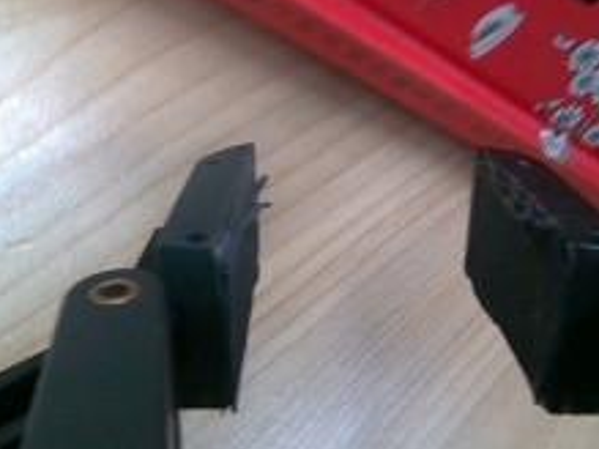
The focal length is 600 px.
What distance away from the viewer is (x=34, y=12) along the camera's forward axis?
111 mm

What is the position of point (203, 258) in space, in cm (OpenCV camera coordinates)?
(-1.0, 0.4, 6.6)

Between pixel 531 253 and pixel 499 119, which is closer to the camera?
pixel 531 253

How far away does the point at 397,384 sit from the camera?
135mm

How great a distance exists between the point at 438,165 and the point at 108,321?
4.43 inches

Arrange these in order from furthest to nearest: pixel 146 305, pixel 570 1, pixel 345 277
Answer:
pixel 345 277
pixel 570 1
pixel 146 305

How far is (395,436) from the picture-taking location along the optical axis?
0.13 m

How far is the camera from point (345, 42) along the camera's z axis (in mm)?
116

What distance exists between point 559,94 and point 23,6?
112 millimetres

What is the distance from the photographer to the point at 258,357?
12.0 cm

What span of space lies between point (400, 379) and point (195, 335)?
7.9 centimetres

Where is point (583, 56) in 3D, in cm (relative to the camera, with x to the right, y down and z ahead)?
(6.0, -3.5, 12.2)

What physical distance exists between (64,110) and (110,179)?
0.01 meters

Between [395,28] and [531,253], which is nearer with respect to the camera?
[531,253]

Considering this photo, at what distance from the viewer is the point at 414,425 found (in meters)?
0.14

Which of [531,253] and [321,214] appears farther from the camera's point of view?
[321,214]

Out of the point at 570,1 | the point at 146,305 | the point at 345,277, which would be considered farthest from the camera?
the point at 345,277

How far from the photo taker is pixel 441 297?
14.7 centimetres

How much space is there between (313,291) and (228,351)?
61 millimetres

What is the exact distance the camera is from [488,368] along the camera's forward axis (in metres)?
0.15

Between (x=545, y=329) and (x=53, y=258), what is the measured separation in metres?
0.08

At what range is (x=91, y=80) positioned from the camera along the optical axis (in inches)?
4.48

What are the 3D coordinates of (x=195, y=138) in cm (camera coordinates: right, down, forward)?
(-2.1, -1.8, 12.2)
